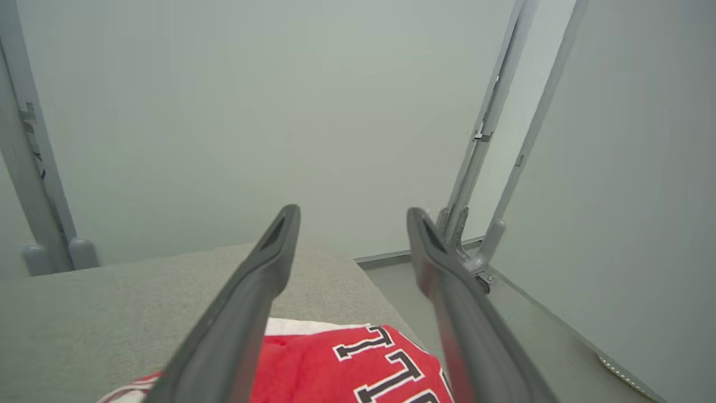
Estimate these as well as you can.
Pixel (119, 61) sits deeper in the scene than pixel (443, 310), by 37 cm.
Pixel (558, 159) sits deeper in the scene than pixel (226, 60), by 14 cm.
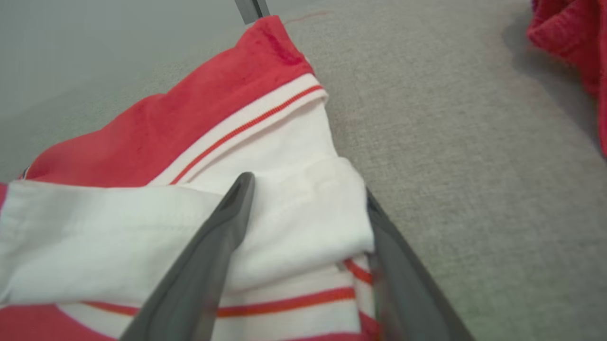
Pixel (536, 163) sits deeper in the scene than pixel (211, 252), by 2 cm.
